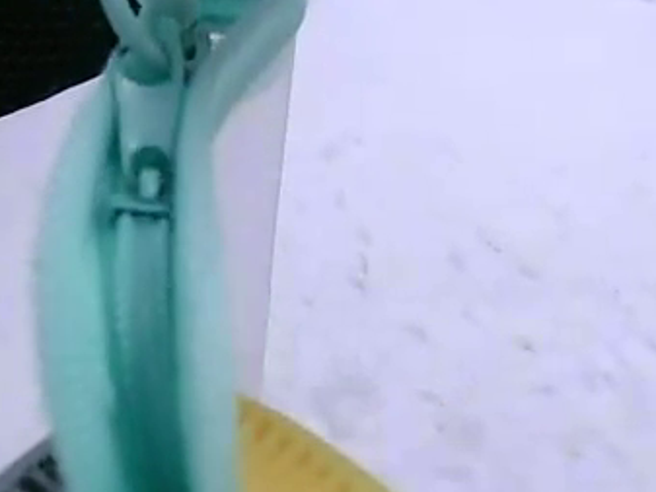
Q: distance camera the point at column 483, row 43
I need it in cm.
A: 53.3
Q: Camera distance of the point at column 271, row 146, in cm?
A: 46.4
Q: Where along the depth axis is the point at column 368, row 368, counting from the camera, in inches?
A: 14.0
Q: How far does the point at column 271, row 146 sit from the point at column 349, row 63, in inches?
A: 3.7
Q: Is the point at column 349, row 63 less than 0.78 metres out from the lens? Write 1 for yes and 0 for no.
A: 1
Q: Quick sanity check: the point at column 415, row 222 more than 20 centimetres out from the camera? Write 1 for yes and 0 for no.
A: 1
